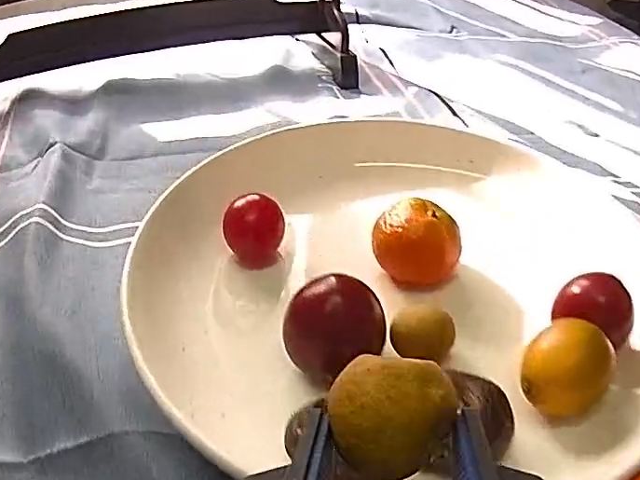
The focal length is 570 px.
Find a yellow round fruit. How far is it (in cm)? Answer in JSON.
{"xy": [566, 368], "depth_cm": 20.9}
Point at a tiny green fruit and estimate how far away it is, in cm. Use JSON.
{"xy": [422, 333], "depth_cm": 22.6}
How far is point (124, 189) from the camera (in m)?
0.33
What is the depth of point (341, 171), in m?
0.33
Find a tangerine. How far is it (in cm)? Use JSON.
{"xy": [417, 240], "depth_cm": 26.2}
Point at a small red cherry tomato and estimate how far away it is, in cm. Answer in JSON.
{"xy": [254, 230], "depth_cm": 26.3}
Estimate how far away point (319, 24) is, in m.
0.49
